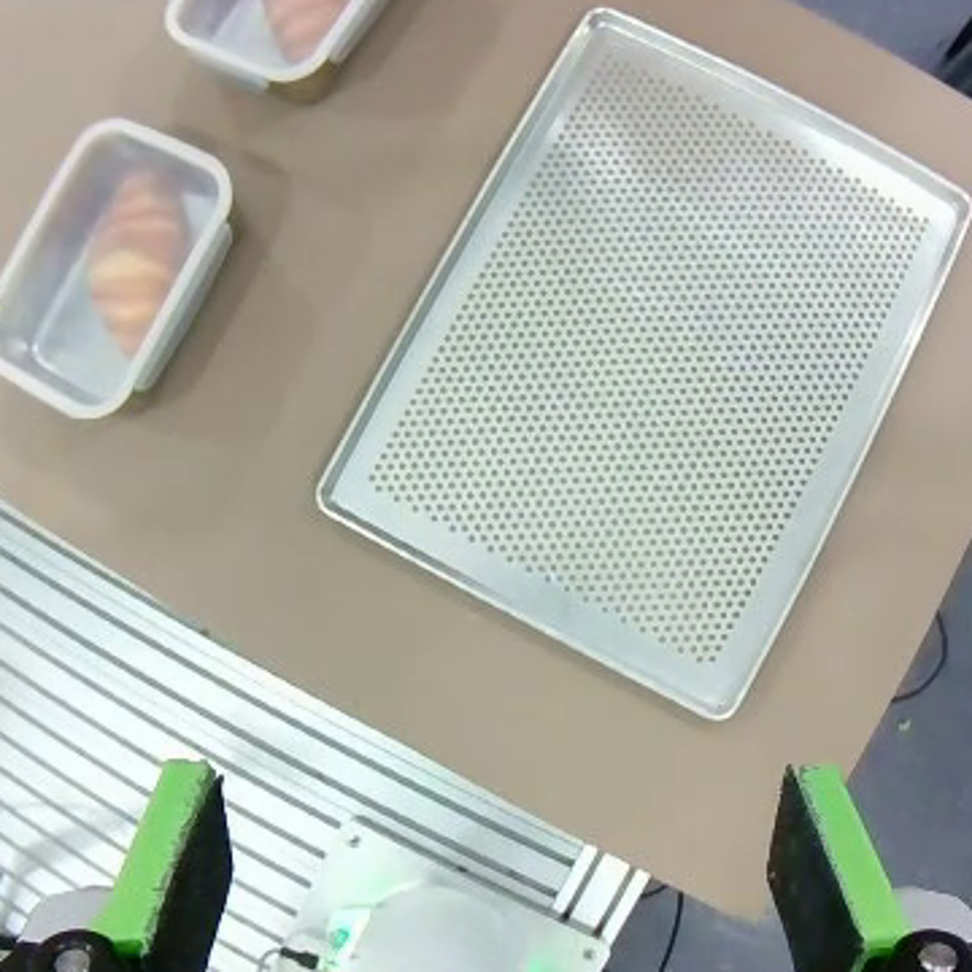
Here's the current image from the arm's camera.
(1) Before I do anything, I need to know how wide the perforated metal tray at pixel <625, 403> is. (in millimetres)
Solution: Around 306 millimetres
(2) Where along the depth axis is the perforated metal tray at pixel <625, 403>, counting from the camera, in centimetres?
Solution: Around 63 centimetres
